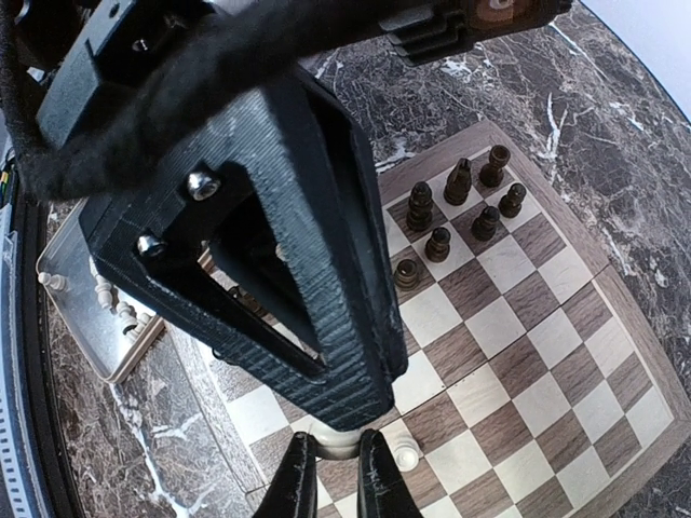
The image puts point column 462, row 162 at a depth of 8.1in.
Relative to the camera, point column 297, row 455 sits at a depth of 3.0in.
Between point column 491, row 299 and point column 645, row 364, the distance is 4.9in.
